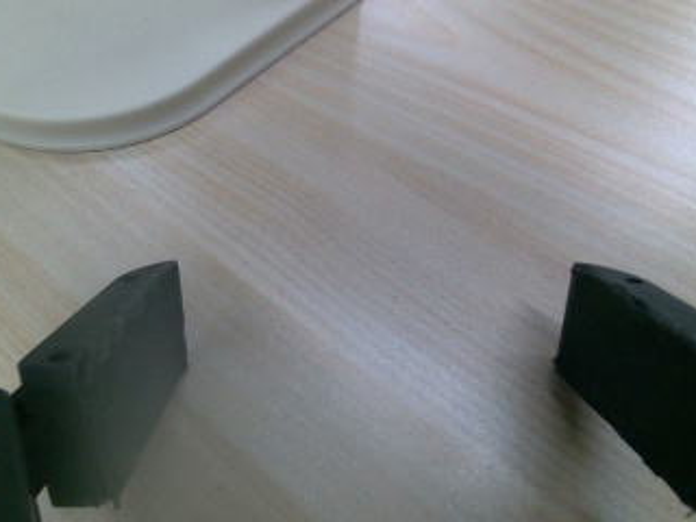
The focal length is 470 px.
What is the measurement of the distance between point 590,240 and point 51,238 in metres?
0.14

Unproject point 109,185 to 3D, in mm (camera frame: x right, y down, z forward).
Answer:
(-66, -21, 127)

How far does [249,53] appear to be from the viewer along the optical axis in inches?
5.87

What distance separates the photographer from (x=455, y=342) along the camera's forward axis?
0.11 m

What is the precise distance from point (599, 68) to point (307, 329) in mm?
136

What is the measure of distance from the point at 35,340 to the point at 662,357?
0.397 feet

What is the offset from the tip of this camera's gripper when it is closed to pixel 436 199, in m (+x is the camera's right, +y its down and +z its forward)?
(0.020, -0.024, 0.022)

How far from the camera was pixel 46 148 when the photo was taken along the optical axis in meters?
0.13

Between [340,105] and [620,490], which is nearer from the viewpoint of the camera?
[620,490]

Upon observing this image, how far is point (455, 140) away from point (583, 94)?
0.05 meters

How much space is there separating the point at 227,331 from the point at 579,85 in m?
0.14

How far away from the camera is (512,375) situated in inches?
4.32

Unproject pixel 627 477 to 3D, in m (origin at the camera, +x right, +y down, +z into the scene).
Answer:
(0.058, 0.045, 0.100)

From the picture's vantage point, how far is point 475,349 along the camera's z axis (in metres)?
0.11

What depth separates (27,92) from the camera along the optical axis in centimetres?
13.2

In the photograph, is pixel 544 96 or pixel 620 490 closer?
pixel 620 490

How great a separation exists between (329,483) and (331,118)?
0.10m

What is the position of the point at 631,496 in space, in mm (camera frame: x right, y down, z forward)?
(58, 48, 98)

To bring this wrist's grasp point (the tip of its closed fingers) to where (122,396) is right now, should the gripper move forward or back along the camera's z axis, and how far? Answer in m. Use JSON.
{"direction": "back", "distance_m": 0.048}

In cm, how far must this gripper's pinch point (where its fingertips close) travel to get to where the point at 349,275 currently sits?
0.8

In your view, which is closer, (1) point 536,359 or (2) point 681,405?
(2) point 681,405

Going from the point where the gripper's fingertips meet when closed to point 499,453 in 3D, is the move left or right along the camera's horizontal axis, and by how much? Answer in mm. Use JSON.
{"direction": "right", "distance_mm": 27}

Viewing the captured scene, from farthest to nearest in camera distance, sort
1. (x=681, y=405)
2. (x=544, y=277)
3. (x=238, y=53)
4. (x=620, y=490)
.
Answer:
(x=238, y=53) > (x=544, y=277) > (x=620, y=490) > (x=681, y=405)

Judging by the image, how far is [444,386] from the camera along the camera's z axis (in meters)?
0.11

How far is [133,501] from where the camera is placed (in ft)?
0.29

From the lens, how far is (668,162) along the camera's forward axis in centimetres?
14.6

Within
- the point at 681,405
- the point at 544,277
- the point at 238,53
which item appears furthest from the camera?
the point at 238,53
